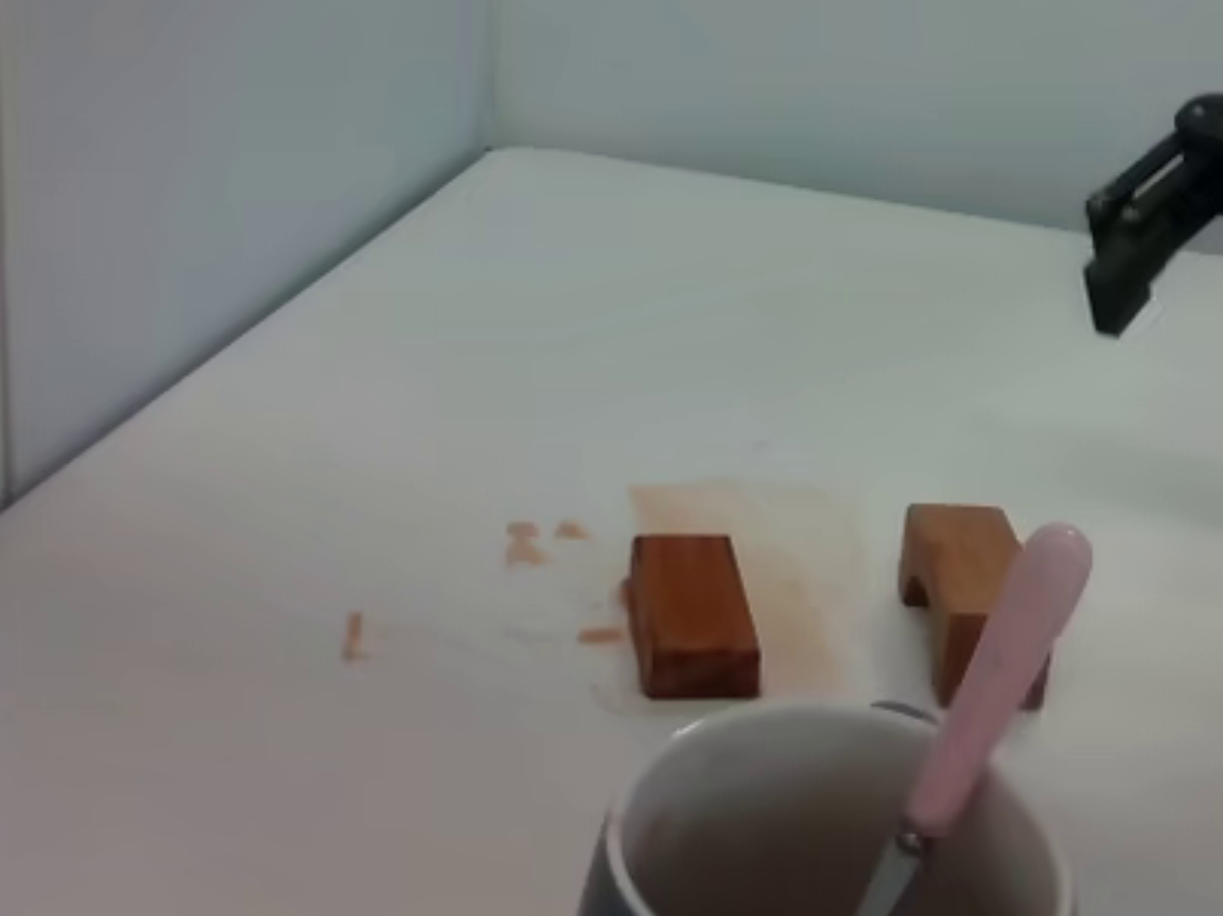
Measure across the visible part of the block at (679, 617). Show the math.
Real size: about 3.4 cm
Opposite edges: (629, 617), (751, 617)
Apparent size = 751 - 629 = 122 px
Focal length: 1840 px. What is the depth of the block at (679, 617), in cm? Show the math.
Distance from the camera = focal length * real size / apparent size = 1840 * 3.4 / 122 = 51.3 cm
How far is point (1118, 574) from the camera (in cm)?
58.2
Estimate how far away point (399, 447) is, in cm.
62.5
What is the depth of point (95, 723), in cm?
47.2
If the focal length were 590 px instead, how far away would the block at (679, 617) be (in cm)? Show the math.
Distance from the camera = focal length * real size / apparent size = 590 * 3.4 / 122 = 16.4 cm
